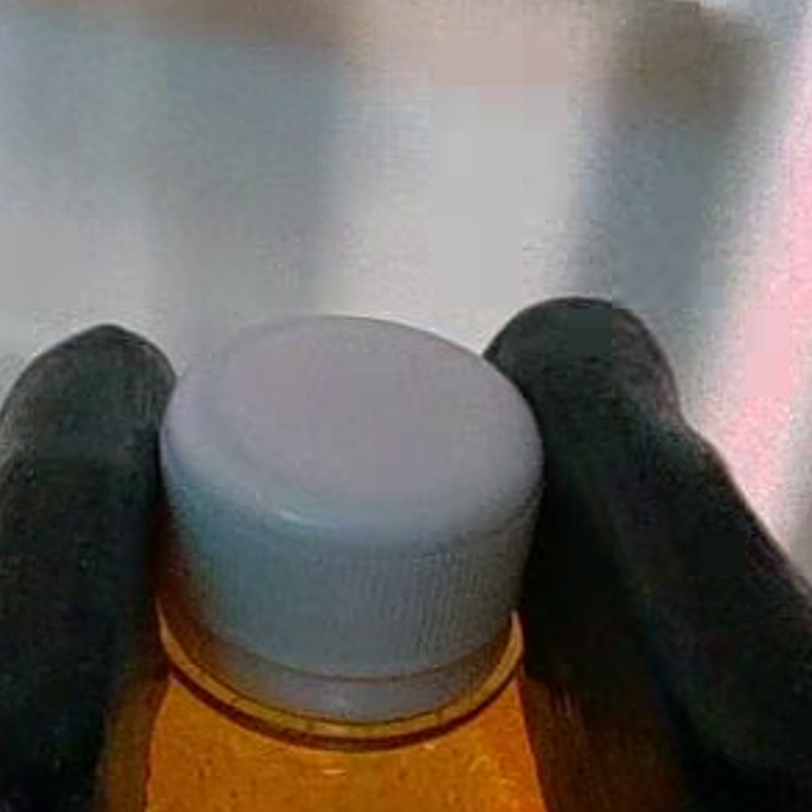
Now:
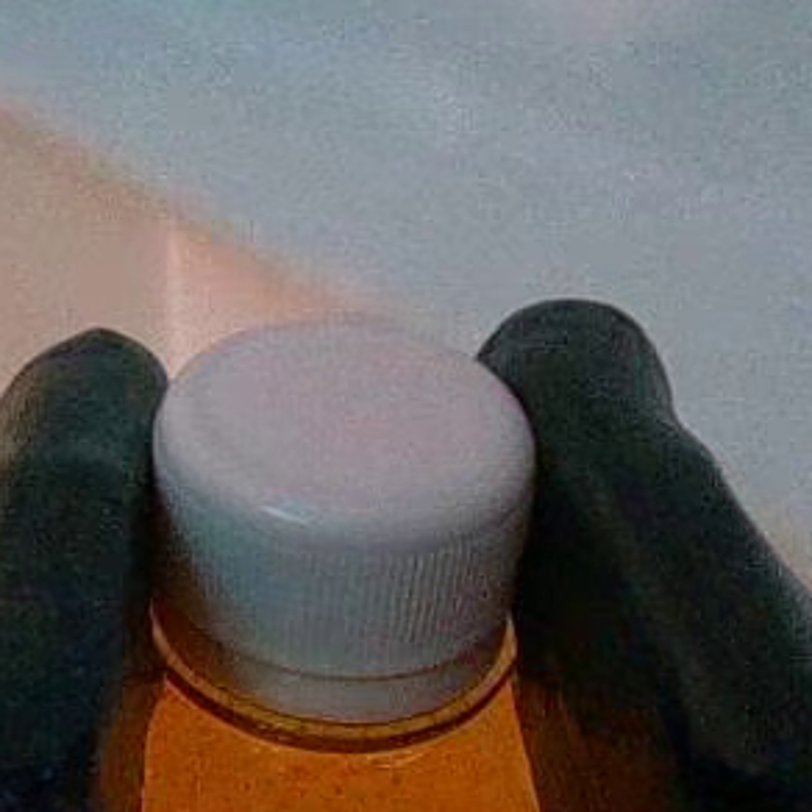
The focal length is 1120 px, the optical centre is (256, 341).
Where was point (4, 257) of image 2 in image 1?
out of view
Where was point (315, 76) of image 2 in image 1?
hidden
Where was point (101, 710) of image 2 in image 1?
on the gripper
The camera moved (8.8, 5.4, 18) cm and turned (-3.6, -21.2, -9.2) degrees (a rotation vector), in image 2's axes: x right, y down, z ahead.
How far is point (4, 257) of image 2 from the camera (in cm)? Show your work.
Same point in image 1: out of view, so can't triangulate
Estimated depth: about 34.0 cm
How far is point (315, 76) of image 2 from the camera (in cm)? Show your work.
Same point in image 1: hidden, so can't triangulate
Estimated depth: about 25.3 cm
